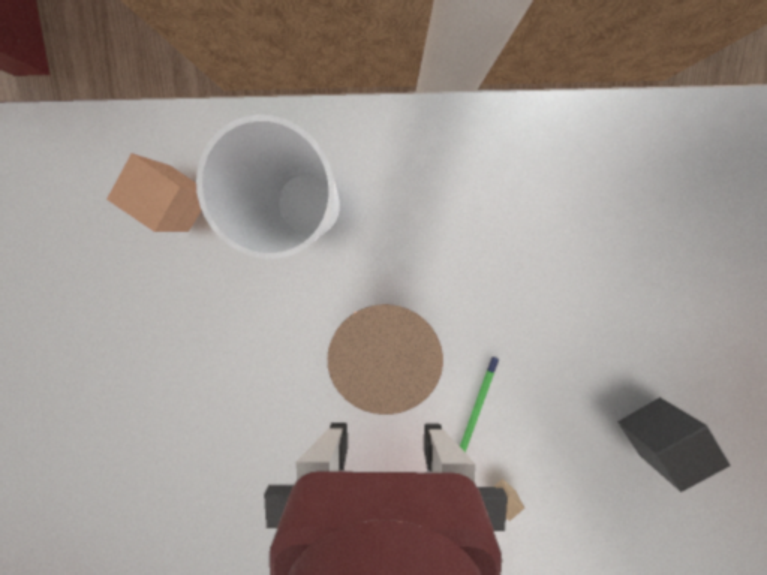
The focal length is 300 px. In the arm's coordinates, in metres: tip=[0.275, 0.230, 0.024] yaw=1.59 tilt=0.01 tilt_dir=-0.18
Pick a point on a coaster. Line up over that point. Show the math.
Coaster: at (385, 360)
Spot straight below the gripper: (386, 362)
Offset right in the picture ≈ -0.001 m
Offset up in the picture ≈ 0.003 m
Picture right, in the arm's axes = (cos(yaw), sin(yaw)) = (cos(1.59), sin(1.59)) = (-0.019, 1.000)
Picture up, in the arm's axes = (-sin(yaw), cos(yaw)) = (-1.000, -0.019)
Move = offset right × picture right + offset up × picture up = -0.001 × (-0.019, 1.000) + 0.003 × (-1.000, -0.019) = (-0.003, -0.001) m
Target = tip + move = (0.275, 0.230) + (-0.003, -0.001) = (0.272, 0.229) m
Distance to move = √((-0.003)² + (-0.001)²) = 0.003 m
Lined up to begin with (within 0.02 m)? 0.003 < 0.02, so yes
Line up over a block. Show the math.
Block: at (674, 443)
Spot straight below the gripper: (386, 362)
Offset right in the picture ≈ 0.224 m
Offset up in the picture ≈ -0.046 m
Picture right, in the arm's axes = (cos(yaw), sin(yaw)) = (cos(1.59), sin(1.59)) = (-0.019, 1.000)
Picture up, in the arm's axes = (-sin(yaw), cos(yaw)) = (-1.000, -0.019)
Move = offset right × picture right + offset up × picture up = 0.224 × (-0.019, 1.000) + (-0.046) × (-1.000, -0.019) = (0.042, 0.225) m
Target = tip + move = (0.275, 0.230) + (0.042, 0.225) = (0.317, 0.455) m
Distance to move = √(0.042² + 0.225²) = 0.229 m
Lined up to begin with (within 0.02 m)? 0.229 ≥ 0.02, so no
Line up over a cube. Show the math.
Cube: at (513, 500)
Spot straight below the gripper: (386, 362)
Offset right in the picture ≈ 0.115 m
Offset up in the picture ≈ -0.123 m
Picture right, in the arm's axes = (cos(yaw), sin(yaw)) = (cos(1.59), sin(1.59)) = (-0.019, 1.000)
Picture up, in the arm's axes = (-sin(yaw), cos(yaw)) = (-1.000, -0.019)
Move = offset right × picture right + offset up × picture up = 0.115 × (-0.019, 1.000) + (-0.123) × (-1.000, -0.019) = (0.121, 0.117) m
Target = tip + move = (0.275, 0.230) + (0.121, 0.117) = (0.396, 0.347) m
Distance to move = √(0.121² + 0.117²) = 0.168 m
Lined up to begin with (within 0.02 m)? 0.168 ≥ 0.02, so no
